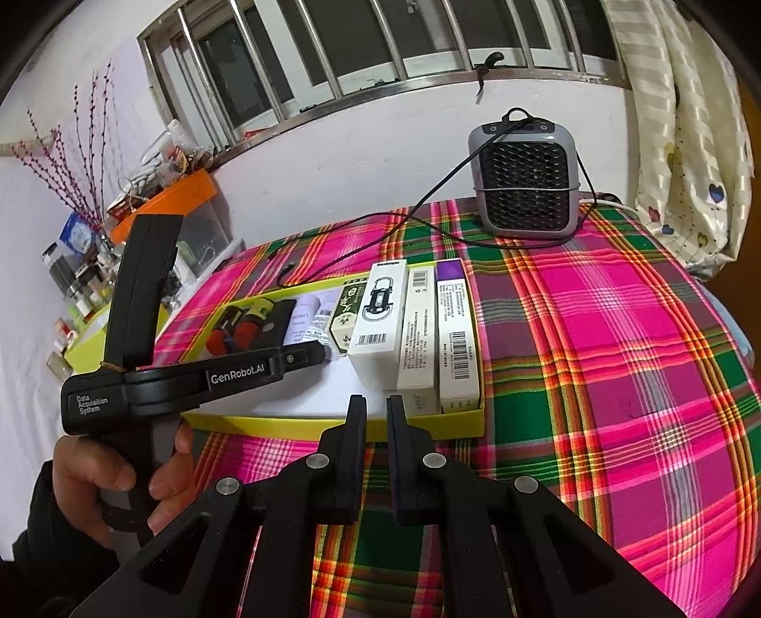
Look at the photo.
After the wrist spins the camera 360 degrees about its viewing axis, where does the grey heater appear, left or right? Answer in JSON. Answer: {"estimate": "right"}
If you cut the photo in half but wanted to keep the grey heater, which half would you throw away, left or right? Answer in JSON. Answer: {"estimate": "left"}
